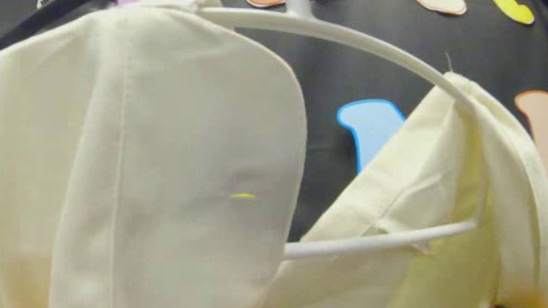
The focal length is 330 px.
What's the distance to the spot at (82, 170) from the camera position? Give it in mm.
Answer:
77 millimetres.
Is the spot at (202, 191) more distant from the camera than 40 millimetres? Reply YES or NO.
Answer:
YES.
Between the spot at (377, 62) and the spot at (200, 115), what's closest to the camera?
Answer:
The spot at (200, 115).
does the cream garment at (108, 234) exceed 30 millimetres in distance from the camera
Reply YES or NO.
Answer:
YES.
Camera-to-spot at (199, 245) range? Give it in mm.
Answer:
96 millimetres.
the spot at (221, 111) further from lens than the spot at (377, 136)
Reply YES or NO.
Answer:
NO.
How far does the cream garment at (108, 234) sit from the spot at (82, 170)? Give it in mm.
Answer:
23 millimetres.
